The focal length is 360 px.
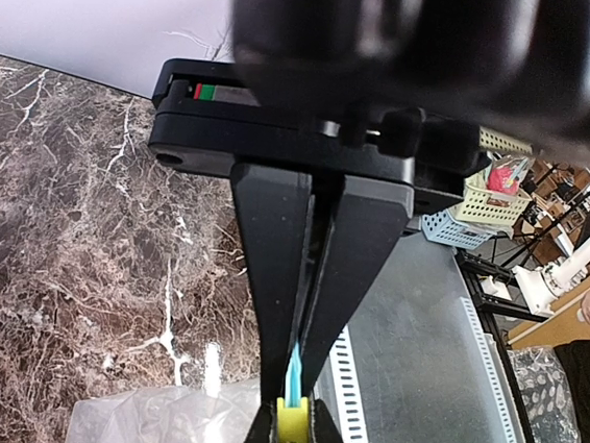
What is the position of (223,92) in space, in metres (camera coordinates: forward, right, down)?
(0.090, -0.019, -0.035)

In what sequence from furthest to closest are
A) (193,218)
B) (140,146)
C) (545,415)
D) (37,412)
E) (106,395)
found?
(545,415) → (140,146) → (193,218) → (106,395) → (37,412)

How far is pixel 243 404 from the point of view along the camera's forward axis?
0.327 meters

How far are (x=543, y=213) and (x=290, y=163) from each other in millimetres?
5071

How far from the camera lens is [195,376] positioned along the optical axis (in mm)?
322

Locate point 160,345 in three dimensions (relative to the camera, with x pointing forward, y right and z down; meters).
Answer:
(0.323, -0.133, 0.123)

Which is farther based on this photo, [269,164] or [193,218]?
[193,218]

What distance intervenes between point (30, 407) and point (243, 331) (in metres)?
0.239

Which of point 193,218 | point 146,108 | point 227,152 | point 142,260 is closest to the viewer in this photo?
point 227,152

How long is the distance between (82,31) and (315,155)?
652mm

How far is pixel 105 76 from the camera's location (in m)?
0.579

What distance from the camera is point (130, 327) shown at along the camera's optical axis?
0.318 metres

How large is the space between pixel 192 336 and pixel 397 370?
0.292 m

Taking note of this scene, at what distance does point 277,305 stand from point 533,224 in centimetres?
474.1

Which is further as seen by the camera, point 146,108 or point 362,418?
point 146,108

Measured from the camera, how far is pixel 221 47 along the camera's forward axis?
0.592 meters

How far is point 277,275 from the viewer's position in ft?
0.293

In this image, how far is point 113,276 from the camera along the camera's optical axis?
0.342 metres

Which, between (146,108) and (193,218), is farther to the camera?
(146,108)

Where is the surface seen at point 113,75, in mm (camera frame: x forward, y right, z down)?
(582, -345, -279)

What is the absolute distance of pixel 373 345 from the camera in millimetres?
473

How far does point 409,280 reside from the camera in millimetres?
622

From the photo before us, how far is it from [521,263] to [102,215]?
334.9 centimetres
